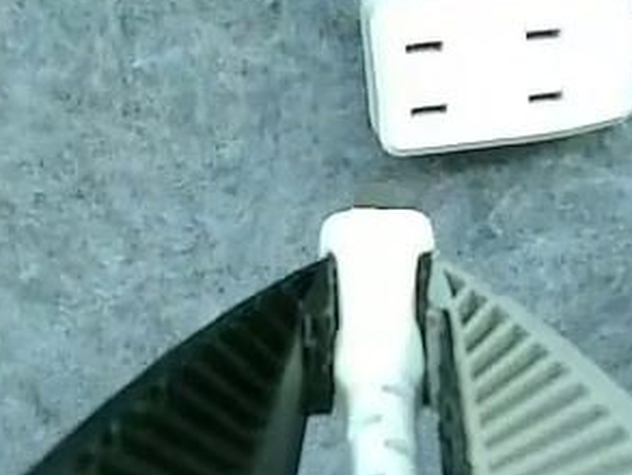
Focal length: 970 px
- The white outlet socket located at (x=501, y=61) is it farther from camera than the white two-prong plug located at (x=374, y=288)? Write 1 for yes and 0 for no.
= 1
- What's the distance to the point at (x=126, y=324) from the camera position, in mm? Leave out the unit.
= 224
- distance from camera to the point at (x=337, y=242), in mm? Leave out the unit.
= 143
- Judging from the image, how far is the point at (x=376, y=113) from the white two-prong plug located at (x=374, y=288), in mm? Leave out the unit.
= 56
- Depth reading at the point at (x=581, y=98), in mm? Leave out the unit.
= 180
- Calculate the distance from the white outlet socket located at (x=501, y=61) to the point at (x=303, y=329). Use mm. Leave out the unit.
= 77
